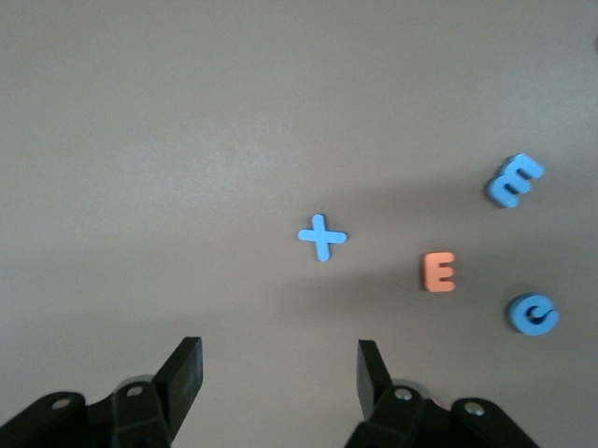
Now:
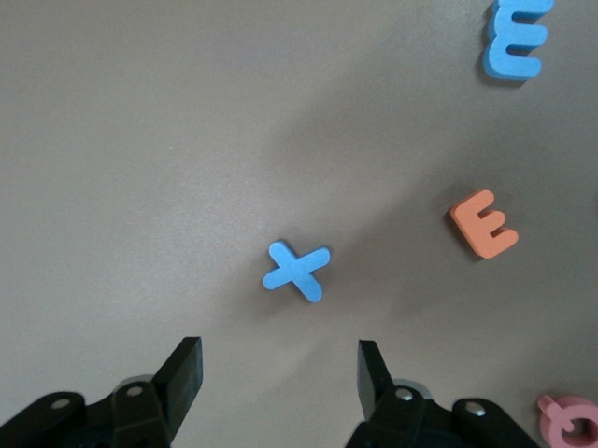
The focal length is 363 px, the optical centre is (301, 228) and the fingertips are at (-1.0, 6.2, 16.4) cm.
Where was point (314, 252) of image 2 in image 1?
[337, 232]
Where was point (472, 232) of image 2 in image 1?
[430, 272]
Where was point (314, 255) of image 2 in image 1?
[337, 234]
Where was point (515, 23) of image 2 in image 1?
[517, 174]
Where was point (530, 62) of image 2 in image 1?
[513, 198]
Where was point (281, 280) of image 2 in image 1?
[310, 237]
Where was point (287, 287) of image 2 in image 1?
[311, 243]
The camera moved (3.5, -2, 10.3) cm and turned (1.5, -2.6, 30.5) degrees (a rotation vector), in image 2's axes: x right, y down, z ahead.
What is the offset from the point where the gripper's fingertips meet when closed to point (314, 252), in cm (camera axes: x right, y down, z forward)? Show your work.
In image 1: (337, 232)
Lens distortion: small
Without the rotation = (337, 232) rotated by (-1.5, 2.6, -30.5) degrees = (352, 218)
Parallax in x = 352 - 314 = 38 px
Pixels from centre = 352 - 301 = 51 px
Depth = (focal length · move right - pixels from centre · move ahead) / parallax = (363 · 3.5 - 51 · 10.3) / 38 = (1270.5 - 525.3) / 38 = 745.2 / 38 = 19.6 cm
Right of the camera = (x - centre x) · depth / focal length = (314 - 301) · 19.6 / 363 = 0.7 cm
Down from the camera = (y - centre y) · depth / focal length = (252 - 228) · 19.6 / 363 = 1.3 cm
From the fingertips = (right, down, depth) - fingertips = (0.7, 1.3, 19.6) - (-1.0, 6.2, 16.4) = (1.7, -4.9, 3.2) cm
If I closed now, would that point be between the fingertips? no
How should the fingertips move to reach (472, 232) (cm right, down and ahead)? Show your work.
In image 1: (430, 272)
Lens distortion: small
Without the rotation = (430, 272) rotated by (-1.5, 2.6, -30.5) degrees = (455, 205)
Parallax in y = 205 - 232 = -27 px
Pixels from centre = 205 - 228 = -23 px
Depth = (focal length · move down - pixels from centre · move ahead) / parallax = (363 · (-2) - (-23) · 10.3) / (-27) = (-726 - (-236.9)) / (-27) = -489.1 / (-27) = 18.1 cm
Right of the camera = (x - centre x) · depth / focal length = (472 - 301) · 18.1 / 363 = 8.5 cm
Down from the camera = (y - centre y) · depth / focal length = (232 - 228) · 18.1 / 363 = 0.2 cm
From the fingertips = (right, down, depth) - fingertips = (8.5, 0.2, 18.1) - (-1.0, 6.2, 16.4) = (9.5, -6.0, 1.7) cm
If I closed now, would that point be between the fingertips? no
